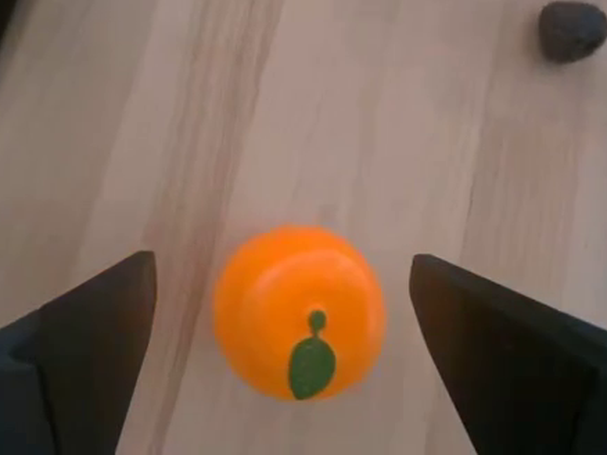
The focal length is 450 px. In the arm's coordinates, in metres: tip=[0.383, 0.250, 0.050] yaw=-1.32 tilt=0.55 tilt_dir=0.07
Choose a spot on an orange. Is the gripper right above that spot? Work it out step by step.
Orange: at (298, 311)
Going straight down, the gripper lands at: (282, 277)
Error right in the image: about 0.005 m
Error up in the image: about -0.009 m
Image right, in the arm's axes = (cos(yaw), sin(yaw)) = (cos(-1.32), sin(-1.32)) = (0.248, -0.969)
Image up, in the arm's axes = (-sin(yaw), cos(yaw)) = (0.969, 0.248)
Move = error right * image right + error up * image up = 0.005 * (0.248, -0.969) + (-0.009) * (0.969, 0.248) = (-0.007, -0.007) m
Target = tip + move = (0.383, 0.250) + (-0.007, -0.007) = (0.376, 0.243) m
Length of the move = sqrt((-0.007)^2 + (-0.007)^2) = 0.010 m
Lined up (within 0.02 m)? 0.010 < 0.02, so yes
